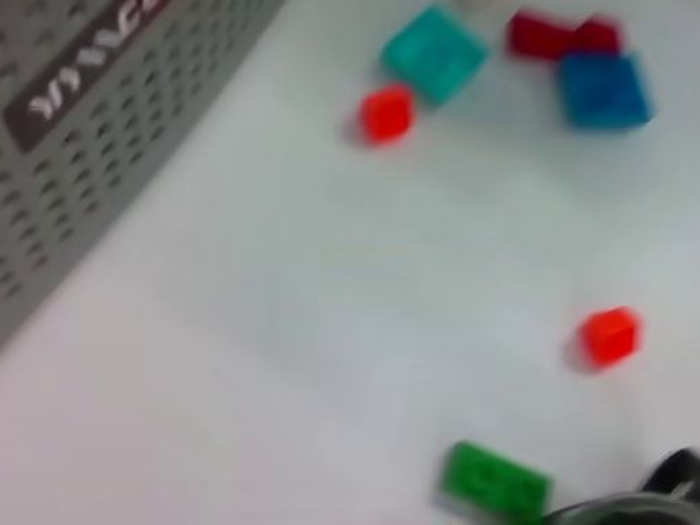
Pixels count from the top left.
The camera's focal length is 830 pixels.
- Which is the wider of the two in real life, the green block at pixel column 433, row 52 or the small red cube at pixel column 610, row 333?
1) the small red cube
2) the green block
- 2) the green block
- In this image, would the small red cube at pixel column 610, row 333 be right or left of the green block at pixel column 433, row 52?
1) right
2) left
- 1) right
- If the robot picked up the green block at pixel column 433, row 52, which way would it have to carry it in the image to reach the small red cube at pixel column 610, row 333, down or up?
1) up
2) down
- 2) down
